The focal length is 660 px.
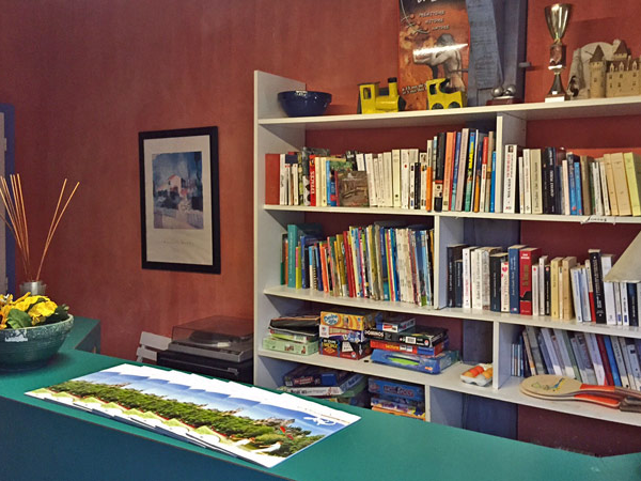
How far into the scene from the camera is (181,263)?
405cm

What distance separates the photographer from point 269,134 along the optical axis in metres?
3.27

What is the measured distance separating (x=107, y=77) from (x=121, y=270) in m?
1.26

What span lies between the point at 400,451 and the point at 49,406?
1.09m

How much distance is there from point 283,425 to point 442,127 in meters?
1.73

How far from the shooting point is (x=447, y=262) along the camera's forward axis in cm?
283

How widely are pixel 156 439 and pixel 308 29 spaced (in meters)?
2.37

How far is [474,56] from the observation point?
2.76 m

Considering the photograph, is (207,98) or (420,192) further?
(207,98)

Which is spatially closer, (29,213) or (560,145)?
(560,145)

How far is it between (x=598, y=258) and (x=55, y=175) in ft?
11.9

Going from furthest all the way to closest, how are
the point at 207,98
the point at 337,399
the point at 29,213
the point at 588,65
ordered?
the point at 29,213 → the point at 207,98 → the point at 337,399 → the point at 588,65

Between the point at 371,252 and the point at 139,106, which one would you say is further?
the point at 139,106

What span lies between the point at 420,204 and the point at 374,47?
0.91 meters

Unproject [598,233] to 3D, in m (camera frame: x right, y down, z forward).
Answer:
(1.16, -0.03, 2.72)

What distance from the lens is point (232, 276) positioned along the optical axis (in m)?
3.85

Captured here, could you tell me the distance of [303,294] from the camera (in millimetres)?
3139

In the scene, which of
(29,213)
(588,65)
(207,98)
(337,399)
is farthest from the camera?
(29,213)

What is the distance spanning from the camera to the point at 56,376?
2.35 meters

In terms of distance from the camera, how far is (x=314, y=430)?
184 centimetres

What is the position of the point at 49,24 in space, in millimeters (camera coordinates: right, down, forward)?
(-1822, -1456, 4480)

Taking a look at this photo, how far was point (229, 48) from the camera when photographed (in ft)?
12.3

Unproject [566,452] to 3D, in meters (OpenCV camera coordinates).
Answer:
(0.63, 0.54, 1.68)
